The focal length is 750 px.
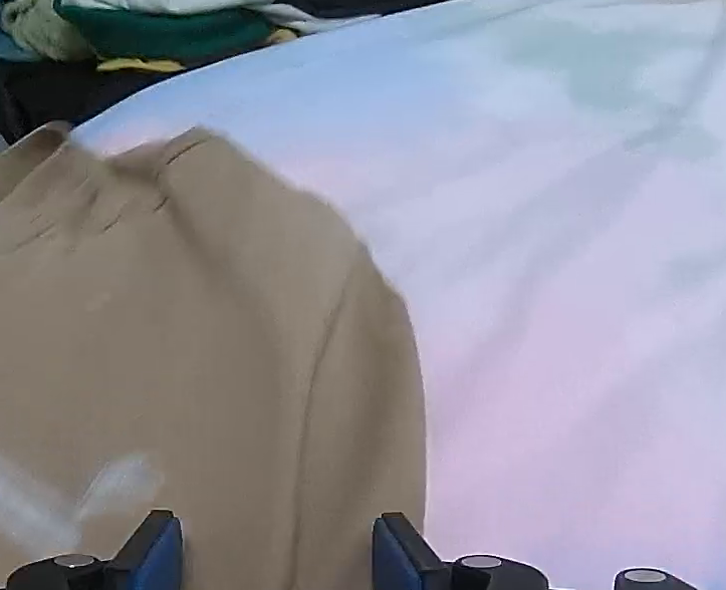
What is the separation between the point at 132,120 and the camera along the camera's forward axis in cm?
37.3

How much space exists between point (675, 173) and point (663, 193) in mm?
23

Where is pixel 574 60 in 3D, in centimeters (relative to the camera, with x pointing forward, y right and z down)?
(43.4, 13.1, -14.4)

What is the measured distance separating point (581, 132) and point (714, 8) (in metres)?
0.274

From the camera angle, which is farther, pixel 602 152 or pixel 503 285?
pixel 602 152

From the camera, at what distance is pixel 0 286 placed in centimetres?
25.0

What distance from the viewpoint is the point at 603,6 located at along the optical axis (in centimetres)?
50.6

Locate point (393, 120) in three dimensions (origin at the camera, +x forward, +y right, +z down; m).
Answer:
(0.372, 0.016, -0.087)

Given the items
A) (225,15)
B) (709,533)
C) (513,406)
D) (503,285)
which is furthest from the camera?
(225,15)

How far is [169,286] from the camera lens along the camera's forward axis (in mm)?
226

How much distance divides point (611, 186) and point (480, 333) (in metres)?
0.122

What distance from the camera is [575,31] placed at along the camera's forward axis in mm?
469

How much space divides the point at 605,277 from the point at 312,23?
2.680 feet

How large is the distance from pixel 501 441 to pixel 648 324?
0.081m

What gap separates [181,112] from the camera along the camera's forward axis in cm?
37.5

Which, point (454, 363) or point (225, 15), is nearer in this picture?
point (454, 363)

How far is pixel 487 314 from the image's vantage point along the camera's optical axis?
10.38 inches

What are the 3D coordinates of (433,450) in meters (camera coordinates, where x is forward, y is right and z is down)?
(0.217, 0.021, 0.045)

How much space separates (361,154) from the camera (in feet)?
1.137

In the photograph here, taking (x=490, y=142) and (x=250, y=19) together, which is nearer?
(x=490, y=142)

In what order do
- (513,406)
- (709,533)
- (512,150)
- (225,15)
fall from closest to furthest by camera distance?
1. (709,533)
2. (513,406)
3. (512,150)
4. (225,15)

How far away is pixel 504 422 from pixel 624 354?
0.183 feet

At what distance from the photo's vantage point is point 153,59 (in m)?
0.997
